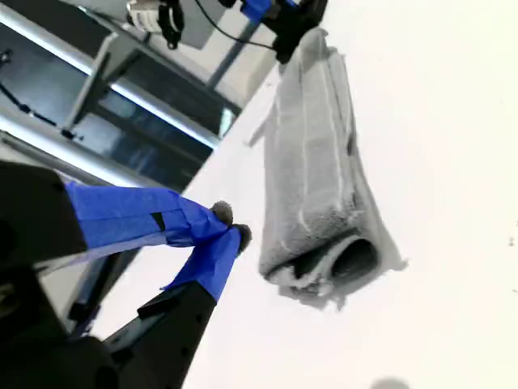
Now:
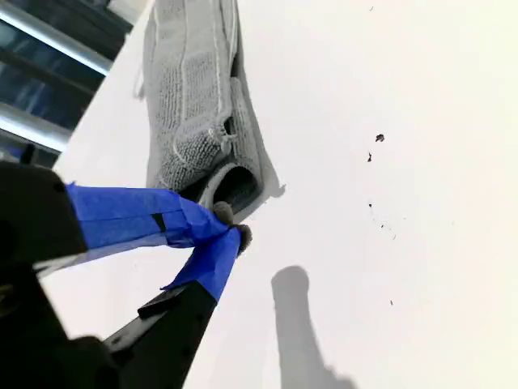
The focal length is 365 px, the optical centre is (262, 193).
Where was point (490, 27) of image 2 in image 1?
out of view
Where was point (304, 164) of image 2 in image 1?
[429, 242]
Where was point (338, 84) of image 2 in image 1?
[464, 168]
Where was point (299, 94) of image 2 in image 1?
[419, 175]
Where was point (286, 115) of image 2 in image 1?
[406, 193]
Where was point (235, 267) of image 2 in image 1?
[354, 336]
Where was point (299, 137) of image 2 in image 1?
[421, 215]
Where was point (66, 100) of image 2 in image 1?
[169, 164]
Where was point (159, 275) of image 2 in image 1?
[269, 335]
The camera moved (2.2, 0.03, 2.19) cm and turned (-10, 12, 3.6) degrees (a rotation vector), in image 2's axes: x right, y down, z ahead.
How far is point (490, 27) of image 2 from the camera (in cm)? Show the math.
In image 1: out of view, so can't triangulate
Depth by eye ≈ 11.7 cm
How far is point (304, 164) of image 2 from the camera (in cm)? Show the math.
In image 1: (429, 242)
Lens distortion: small
With the camera's turn undone = (429, 242) rotated by (10, -12, -3.6) degrees = (343, 169)
Shift in x = 343 − 304 = 39 px
Pixels from centre = 343 − 262 = 81 px
Depth = (focal length × move right − pixels from centre × move ahead) ÷ shift = (365 × 2.2 − 81 × 2.19) ÷ 39 = (803 − 177.39) ÷ 39 = 625.61 ÷ 39 = 16.0 cm
